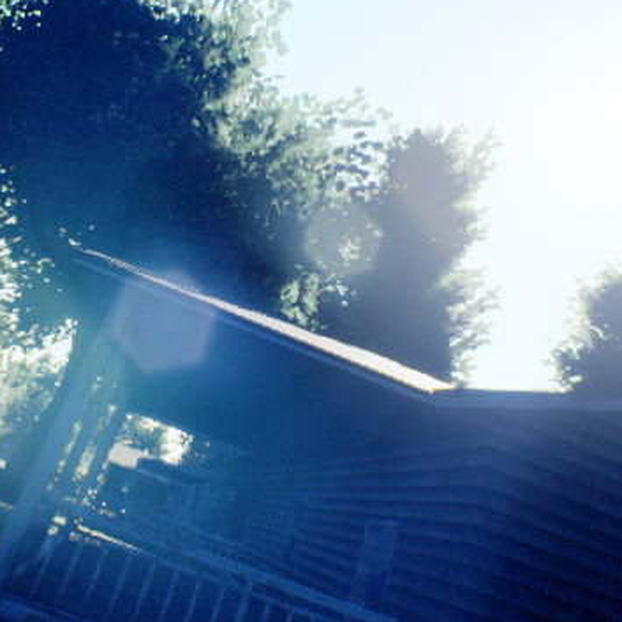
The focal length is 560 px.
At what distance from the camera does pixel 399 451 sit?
9887 millimetres

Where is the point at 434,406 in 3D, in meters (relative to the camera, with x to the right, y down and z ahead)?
(1.42, 1.09, 6.86)

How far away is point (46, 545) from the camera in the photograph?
390 inches

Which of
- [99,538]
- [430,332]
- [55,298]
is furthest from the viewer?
[55,298]

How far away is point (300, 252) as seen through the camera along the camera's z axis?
24062 millimetres

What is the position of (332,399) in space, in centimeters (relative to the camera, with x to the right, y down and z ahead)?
(28, 128, 854)

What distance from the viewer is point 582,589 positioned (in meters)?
7.31

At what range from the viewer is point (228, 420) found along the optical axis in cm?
1317

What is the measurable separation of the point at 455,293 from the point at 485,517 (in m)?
15.7

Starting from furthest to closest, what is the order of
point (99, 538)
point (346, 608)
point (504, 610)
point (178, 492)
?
point (178, 492), point (504, 610), point (346, 608), point (99, 538)

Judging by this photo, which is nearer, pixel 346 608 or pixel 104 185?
pixel 346 608

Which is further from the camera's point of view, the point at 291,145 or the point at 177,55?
the point at 177,55

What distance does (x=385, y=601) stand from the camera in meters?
8.47

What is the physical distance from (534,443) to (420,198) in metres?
17.8

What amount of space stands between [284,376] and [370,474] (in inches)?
139

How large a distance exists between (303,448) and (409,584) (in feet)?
18.4

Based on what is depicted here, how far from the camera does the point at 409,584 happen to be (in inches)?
316

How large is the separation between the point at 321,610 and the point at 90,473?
5.89m

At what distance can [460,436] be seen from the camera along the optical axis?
8.19m

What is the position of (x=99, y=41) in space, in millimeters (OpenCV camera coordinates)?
(-8871, -11313, 22246)

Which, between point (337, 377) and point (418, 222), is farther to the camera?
point (418, 222)

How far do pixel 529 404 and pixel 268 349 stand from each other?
129 inches

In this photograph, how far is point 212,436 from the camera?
16561 mm
